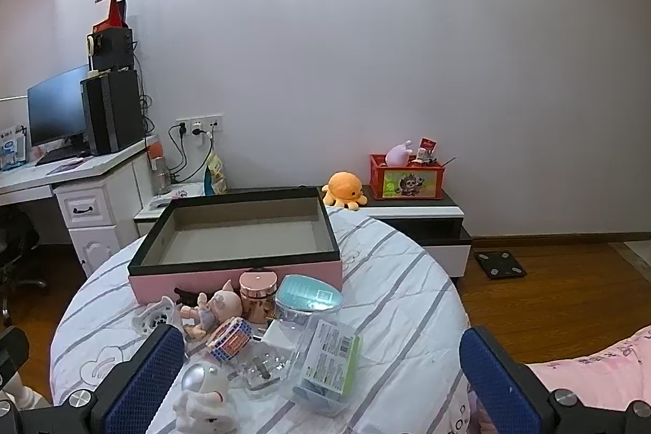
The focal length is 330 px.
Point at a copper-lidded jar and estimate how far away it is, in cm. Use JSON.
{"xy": [259, 287], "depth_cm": 36.2}
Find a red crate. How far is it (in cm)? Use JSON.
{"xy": [416, 181], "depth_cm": 144.5}
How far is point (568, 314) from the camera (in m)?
1.275
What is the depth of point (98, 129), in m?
1.168
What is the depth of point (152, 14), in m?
1.221
